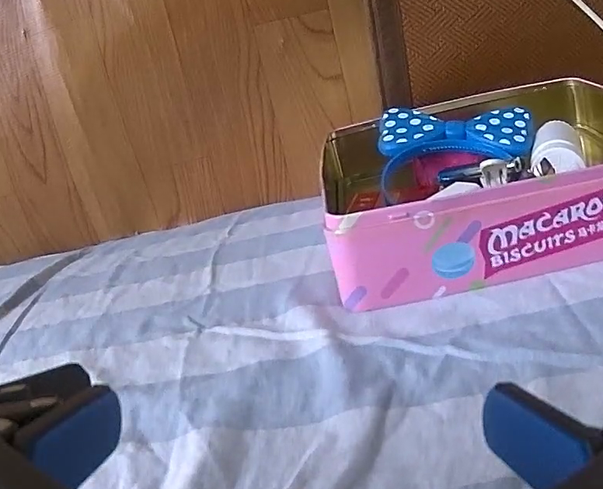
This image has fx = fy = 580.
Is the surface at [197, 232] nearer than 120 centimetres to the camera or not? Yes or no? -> Yes.
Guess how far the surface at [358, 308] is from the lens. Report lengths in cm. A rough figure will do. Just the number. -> 38
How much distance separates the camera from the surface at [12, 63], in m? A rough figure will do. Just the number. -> 0.61
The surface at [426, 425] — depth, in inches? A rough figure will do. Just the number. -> 11
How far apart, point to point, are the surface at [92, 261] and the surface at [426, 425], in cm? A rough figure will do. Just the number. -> 46
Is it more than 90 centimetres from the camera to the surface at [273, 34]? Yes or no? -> No.
